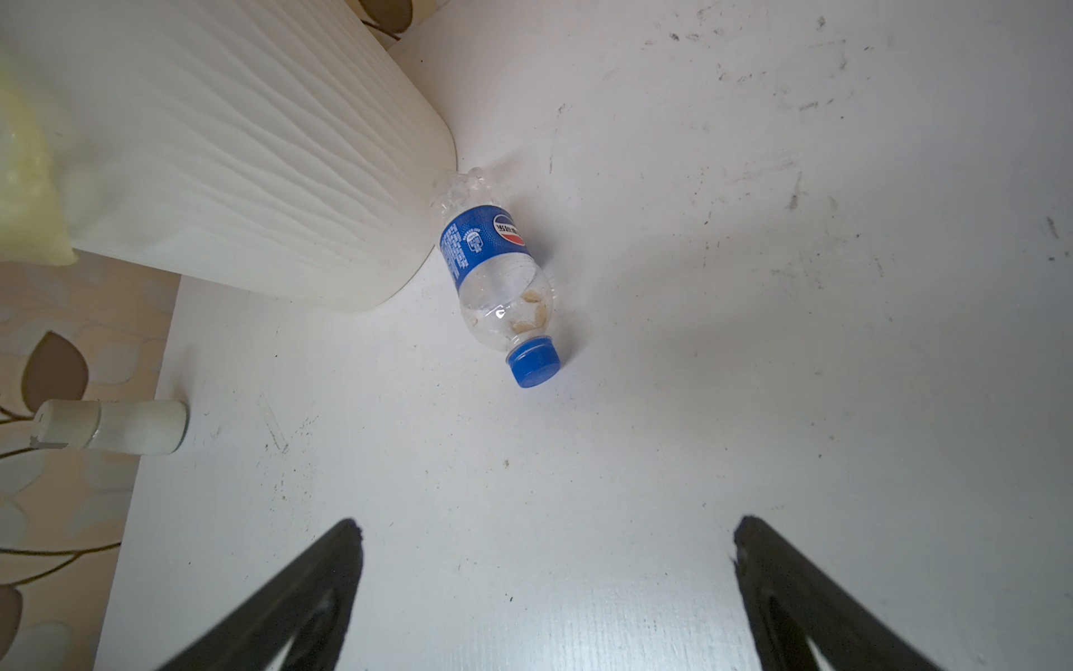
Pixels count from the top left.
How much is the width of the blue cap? about 2.9cm
